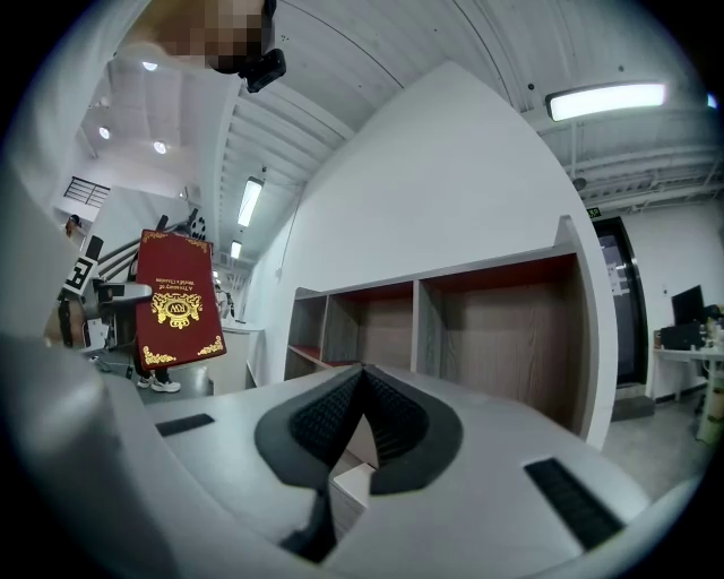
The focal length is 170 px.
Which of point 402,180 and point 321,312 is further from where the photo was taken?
point 321,312

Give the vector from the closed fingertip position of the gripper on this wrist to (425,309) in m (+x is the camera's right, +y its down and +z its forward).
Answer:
(0.124, -0.009, 0.200)

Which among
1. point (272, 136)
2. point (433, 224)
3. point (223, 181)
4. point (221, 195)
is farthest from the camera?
point (221, 195)

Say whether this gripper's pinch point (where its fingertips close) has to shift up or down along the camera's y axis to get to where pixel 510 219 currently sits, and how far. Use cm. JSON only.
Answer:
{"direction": "up", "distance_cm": 20.5}

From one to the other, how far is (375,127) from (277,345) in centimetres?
187.9

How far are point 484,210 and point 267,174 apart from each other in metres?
2.595

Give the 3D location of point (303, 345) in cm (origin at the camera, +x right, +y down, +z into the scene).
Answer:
(-27.9, 28.4, 76.0)

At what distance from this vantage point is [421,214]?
0.523 m

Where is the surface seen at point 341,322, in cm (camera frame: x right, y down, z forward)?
(-7.1, 12.2, 54.8)

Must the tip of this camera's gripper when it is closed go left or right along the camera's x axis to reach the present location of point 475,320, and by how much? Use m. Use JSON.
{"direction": "right", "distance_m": 0.246}

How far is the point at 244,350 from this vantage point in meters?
1.350

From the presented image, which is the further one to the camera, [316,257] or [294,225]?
[294,225]

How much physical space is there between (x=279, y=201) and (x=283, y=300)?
1920 millimetres

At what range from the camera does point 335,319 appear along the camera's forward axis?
21.05 inches

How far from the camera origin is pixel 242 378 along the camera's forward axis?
1.300 m

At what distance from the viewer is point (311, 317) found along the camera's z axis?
2.651 feet

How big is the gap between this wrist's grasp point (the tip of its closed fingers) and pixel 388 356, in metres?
0.409

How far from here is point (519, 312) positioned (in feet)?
0.849

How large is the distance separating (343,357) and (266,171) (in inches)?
99.01

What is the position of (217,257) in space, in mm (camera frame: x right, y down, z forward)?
(-4176, -811, 4037)

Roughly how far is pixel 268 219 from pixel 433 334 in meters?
3.602

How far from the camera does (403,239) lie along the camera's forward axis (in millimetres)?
560

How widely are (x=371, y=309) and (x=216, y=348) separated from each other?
44.8 centimetres

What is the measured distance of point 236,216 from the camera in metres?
2.905

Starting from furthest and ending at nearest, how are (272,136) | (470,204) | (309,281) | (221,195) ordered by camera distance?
(221,195)
(272,136)
(309,281)
(470,204)

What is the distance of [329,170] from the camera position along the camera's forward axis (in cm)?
142.6

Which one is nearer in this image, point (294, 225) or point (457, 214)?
point (457, 214)
